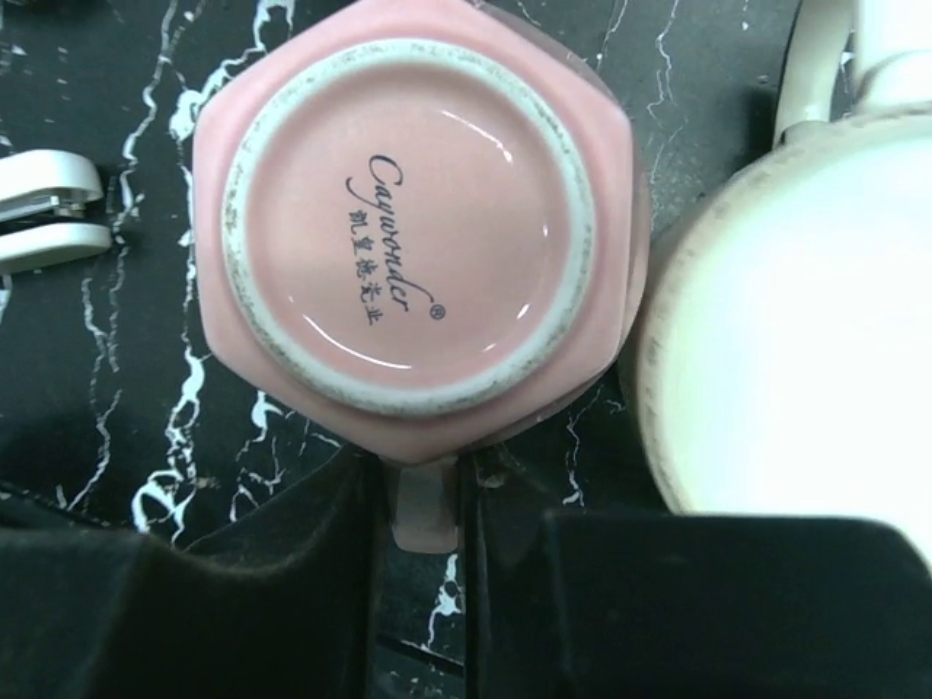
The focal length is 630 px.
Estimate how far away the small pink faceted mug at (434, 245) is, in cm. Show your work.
Physical size ~ 6.1 cm
Opposite edges: (257, 62), (578, 394)
Size in pixels = sqrt((578 - 257)**2 + (394 - 62)**2) = 462 px
Distance = focal length * physical size / size in pixels = 630 * 6.1 / 462 = 8.3 cm
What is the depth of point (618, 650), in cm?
3.0
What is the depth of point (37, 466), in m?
0.290
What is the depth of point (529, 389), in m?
0.086
